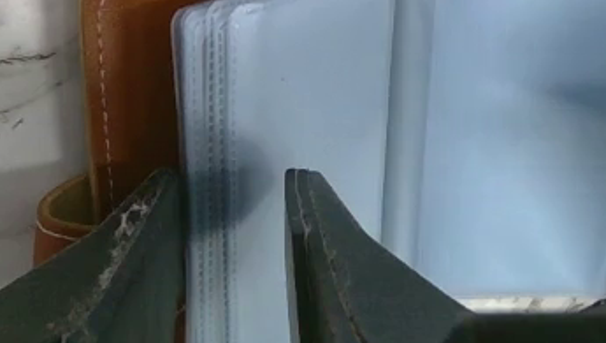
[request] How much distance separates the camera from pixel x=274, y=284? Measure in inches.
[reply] Somewhere near 6.9 inches.
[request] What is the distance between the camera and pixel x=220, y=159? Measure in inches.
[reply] I'd estimate 5.9 inches.
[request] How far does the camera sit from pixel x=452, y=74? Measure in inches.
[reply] Approximately 7.2 inches.
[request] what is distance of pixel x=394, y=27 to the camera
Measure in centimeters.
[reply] About 17.2 centimeters.
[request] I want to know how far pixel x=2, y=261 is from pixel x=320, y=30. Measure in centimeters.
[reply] roughly 7.8 centimeters
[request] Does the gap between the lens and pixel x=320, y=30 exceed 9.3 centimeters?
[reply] Yes.
